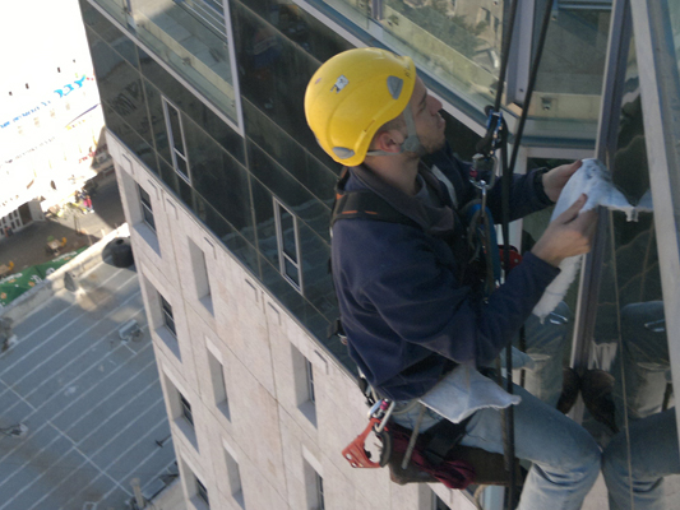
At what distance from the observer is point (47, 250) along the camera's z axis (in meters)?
39.2

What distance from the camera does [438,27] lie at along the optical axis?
7237mm

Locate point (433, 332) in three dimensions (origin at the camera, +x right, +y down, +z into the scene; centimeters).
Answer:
(52, 43, 490)

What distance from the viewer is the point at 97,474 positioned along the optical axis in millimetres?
27644

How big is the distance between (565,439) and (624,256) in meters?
1.28

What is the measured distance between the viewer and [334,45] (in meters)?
8.95

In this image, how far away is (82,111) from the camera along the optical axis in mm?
38331

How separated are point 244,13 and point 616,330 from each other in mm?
6538

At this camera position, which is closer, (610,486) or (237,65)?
(610,486)

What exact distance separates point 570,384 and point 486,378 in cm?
136

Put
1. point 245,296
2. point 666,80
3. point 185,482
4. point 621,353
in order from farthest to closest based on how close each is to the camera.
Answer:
point 185,482 → point 245,296 → point 621,353 → point 666,80

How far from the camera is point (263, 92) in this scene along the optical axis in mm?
10739

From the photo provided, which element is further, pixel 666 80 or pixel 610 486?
pixel 610 486

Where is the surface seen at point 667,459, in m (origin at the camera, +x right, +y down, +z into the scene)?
(1.90, 1.19, 5.04)

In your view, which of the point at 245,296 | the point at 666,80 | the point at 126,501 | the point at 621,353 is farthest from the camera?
the point at 126,501

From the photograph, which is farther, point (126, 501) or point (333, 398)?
point (126, 501)

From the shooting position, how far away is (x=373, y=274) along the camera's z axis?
4.91 metres

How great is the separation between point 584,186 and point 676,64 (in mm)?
1526

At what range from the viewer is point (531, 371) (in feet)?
22.4

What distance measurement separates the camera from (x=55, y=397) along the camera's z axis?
30.3 metres

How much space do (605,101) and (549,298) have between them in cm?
125

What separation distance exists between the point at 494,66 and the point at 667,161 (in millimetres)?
3771

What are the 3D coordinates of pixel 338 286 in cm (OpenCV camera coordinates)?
(-1, 19, 531)
